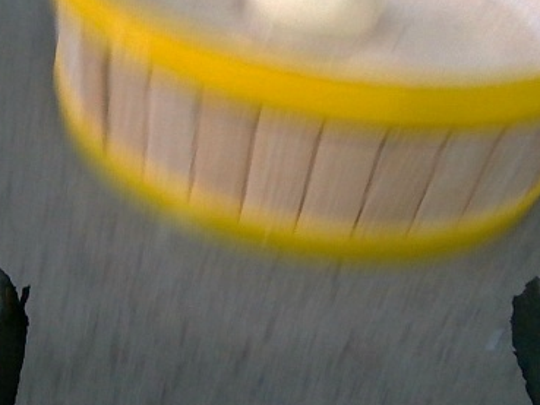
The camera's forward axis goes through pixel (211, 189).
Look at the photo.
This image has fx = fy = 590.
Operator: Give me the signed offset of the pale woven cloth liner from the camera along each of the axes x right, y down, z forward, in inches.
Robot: (5.0, -3.3, 11.1)
